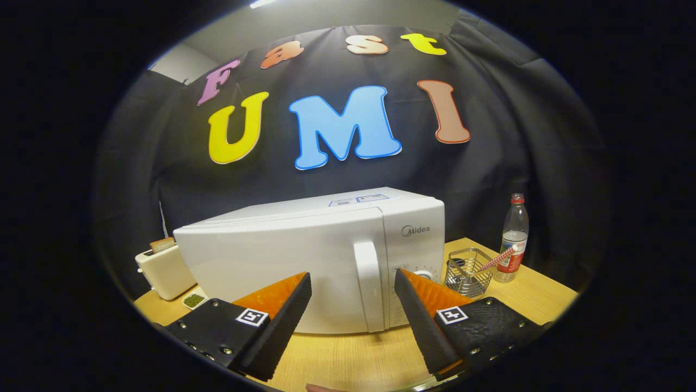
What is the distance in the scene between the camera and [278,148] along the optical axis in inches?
20.34

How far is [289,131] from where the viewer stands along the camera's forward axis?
1.674 ft

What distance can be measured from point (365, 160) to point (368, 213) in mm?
366

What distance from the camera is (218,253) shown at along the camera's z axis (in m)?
0.170

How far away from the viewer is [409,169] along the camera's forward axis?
19.73 inches

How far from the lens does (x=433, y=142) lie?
0.486 meters

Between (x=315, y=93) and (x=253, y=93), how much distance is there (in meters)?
0.281

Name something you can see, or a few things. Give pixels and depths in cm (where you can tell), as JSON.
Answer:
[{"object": "cream toaster", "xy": [162, 270]}, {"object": "wooden table", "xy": [348, 360]}, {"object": "wire basket", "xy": [468, 270]}, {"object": "white microwave", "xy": [304, 255], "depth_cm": 17.4}, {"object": "clear plastic bottle", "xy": [513, 236]}]

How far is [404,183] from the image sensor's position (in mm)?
506

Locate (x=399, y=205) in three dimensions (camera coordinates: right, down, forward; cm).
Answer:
(5.0, 0.3, 18.5)

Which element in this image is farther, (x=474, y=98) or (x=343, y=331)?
(x=474, y=98)

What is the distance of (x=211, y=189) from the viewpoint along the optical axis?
529 mm

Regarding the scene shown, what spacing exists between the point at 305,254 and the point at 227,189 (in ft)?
1.821

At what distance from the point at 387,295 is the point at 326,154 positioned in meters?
0.457

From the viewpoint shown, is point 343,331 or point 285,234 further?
point 343,331

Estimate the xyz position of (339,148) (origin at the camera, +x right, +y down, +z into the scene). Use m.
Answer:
(-0.039, -0.185, 0.508)

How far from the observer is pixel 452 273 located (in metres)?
0.285

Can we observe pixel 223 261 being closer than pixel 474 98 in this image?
Yes
